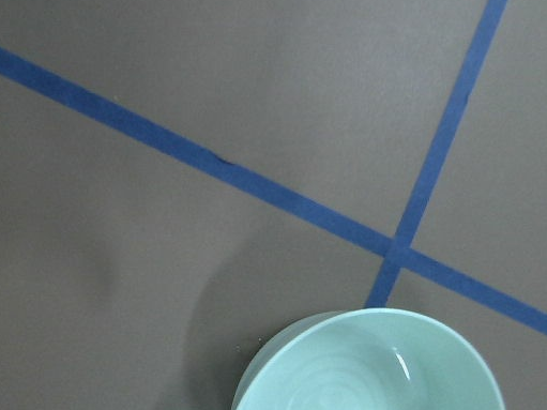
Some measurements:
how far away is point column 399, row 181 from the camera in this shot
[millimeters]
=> Approximately 241 millimeters.
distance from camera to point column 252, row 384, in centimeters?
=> Approximately 18.0 centimeters.
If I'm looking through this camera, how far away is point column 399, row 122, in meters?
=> Approximately 0.241 meters.
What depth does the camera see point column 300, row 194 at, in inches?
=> Approximately 9.0 inches.
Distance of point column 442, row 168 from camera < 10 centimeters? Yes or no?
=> No.
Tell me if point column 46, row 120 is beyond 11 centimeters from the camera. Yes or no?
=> Yes.
